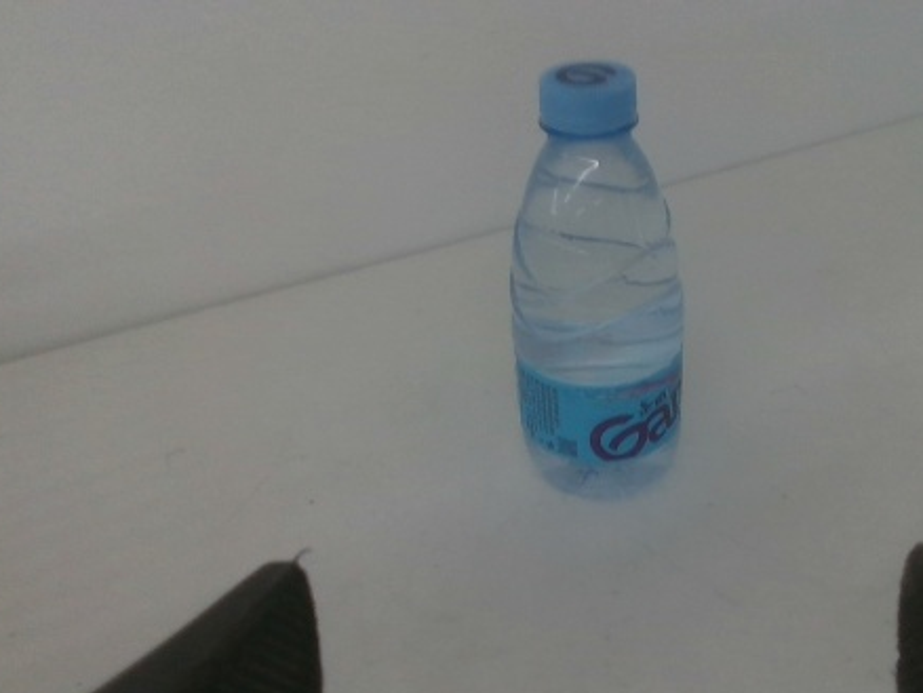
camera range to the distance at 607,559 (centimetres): 36
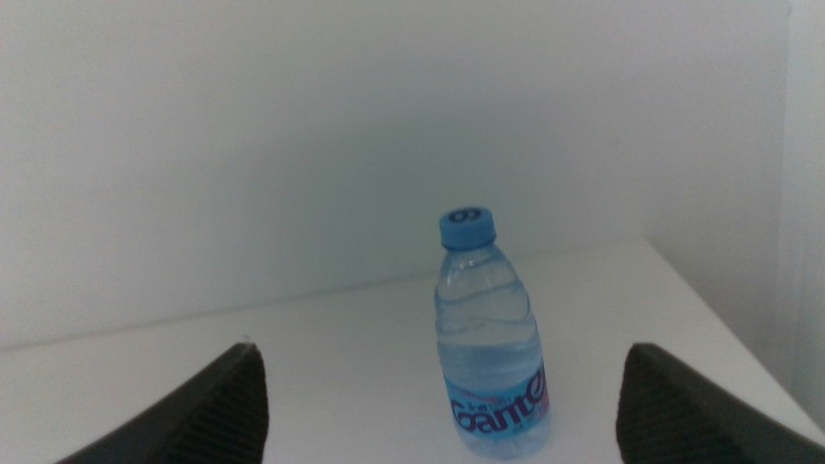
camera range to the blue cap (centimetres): 32
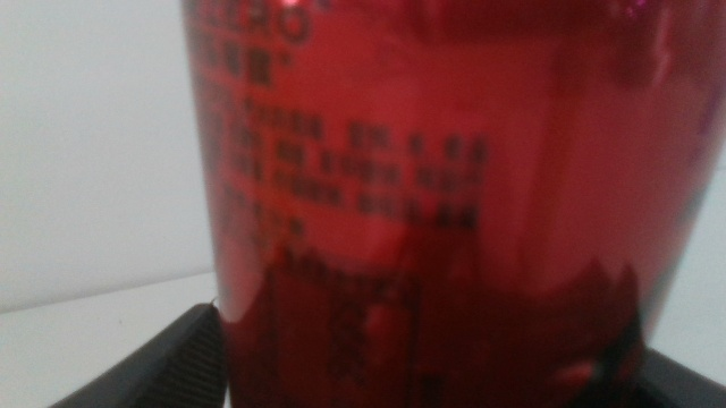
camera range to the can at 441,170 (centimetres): 13
